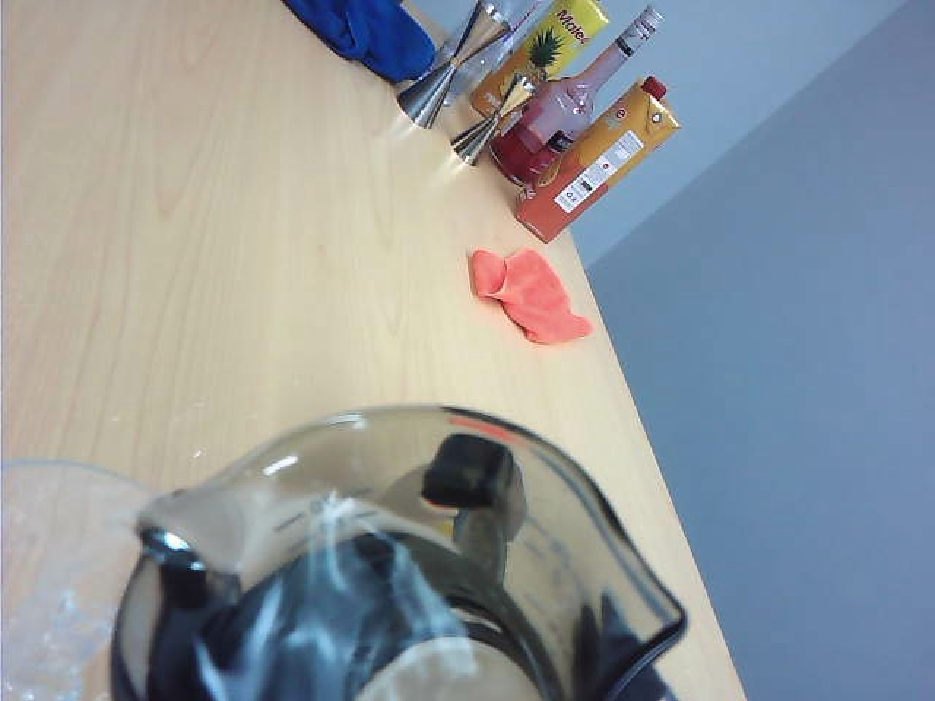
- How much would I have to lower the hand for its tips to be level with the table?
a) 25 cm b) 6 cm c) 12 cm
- a
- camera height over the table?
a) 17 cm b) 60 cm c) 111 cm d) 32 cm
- d
